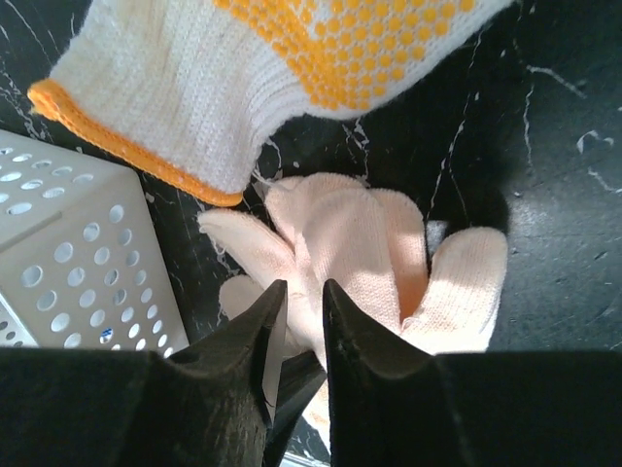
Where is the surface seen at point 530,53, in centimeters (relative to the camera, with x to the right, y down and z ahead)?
(5.9, -5.0, 10.2)

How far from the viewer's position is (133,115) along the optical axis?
0.383 ft

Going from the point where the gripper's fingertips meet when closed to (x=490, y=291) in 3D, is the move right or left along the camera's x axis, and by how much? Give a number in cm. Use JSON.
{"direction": "right", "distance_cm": 6.3}

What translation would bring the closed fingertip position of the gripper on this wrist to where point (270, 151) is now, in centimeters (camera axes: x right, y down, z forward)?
(-1.4, -5.5, 0.8)

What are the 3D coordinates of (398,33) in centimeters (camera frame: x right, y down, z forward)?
(2.1, -5.0, 9.3)

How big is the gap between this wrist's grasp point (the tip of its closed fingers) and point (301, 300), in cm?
3.2

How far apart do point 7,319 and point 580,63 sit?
21.8cm

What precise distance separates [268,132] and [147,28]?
1.98 inches

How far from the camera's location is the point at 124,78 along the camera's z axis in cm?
11.4

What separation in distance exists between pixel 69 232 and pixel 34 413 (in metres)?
0.160

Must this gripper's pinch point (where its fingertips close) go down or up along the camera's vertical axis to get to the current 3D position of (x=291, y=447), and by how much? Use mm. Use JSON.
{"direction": "down", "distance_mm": 164}

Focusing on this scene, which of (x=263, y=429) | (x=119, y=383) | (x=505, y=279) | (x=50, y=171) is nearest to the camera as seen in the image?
(x=119, y=383)

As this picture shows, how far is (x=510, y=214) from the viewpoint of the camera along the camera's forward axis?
5.10 inches

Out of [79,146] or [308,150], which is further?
[79,146]

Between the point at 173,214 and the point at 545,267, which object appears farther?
the point at 173,214

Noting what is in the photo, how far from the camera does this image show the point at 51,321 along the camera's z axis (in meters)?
0.167

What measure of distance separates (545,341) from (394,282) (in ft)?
0.231

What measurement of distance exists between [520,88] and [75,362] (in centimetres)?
12.1

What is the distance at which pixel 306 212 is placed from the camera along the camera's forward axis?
0.152m

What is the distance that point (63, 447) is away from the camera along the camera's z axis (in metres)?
0.028

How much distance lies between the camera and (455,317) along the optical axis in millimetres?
135

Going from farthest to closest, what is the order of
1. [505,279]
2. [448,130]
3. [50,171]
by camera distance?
[50,171]
[505,279]
[448,130]

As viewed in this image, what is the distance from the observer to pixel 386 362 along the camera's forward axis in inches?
2.83

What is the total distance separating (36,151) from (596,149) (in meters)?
0.249

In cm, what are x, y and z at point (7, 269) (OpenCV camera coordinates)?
(-11.5, 1.2, 14.2)

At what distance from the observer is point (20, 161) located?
7.57 inches
